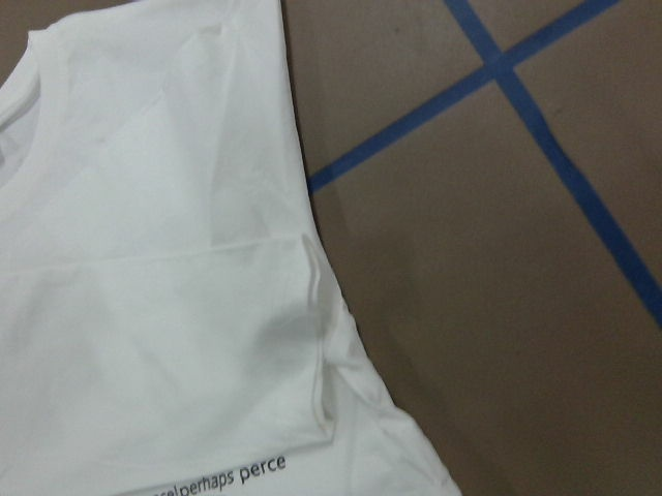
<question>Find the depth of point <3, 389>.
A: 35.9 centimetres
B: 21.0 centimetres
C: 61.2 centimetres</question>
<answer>A: 35.9 centimetres</answer>
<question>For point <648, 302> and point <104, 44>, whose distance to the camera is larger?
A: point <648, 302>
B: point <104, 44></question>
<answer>B: point <104, 44></answer>
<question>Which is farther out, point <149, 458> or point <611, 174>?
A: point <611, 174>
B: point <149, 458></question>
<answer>B: point <149, 458></answer>
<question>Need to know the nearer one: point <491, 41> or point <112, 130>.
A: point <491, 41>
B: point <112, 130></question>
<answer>A: point <491, 41></answer>
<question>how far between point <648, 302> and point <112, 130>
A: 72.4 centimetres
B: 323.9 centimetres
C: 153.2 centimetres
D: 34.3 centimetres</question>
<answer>D: 34.3 centimetres</answer>
